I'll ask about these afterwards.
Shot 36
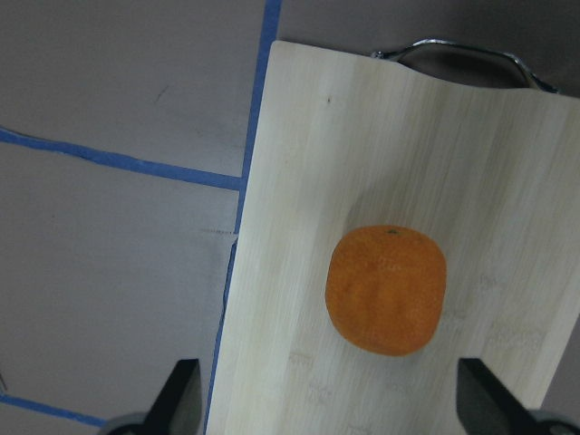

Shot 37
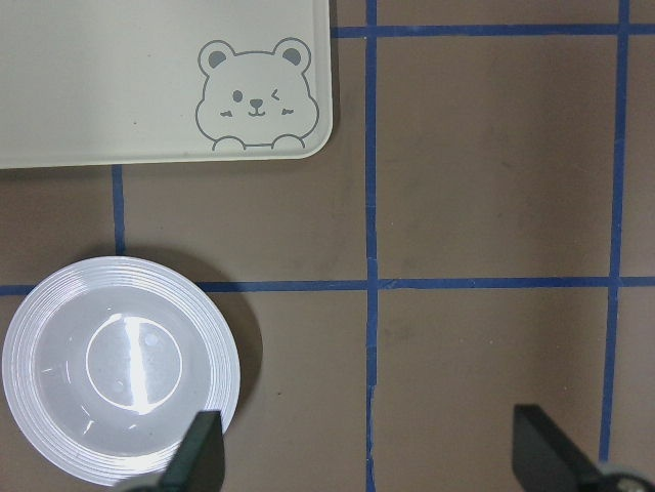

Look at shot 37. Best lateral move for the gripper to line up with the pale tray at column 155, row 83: left.
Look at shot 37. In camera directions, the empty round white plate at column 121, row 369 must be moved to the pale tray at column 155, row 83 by 43 millimeters to the right, 274 millimeters up and 26 millimeters back.
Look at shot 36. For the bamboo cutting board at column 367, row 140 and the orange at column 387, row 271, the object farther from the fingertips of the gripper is the bamboo cutting board.
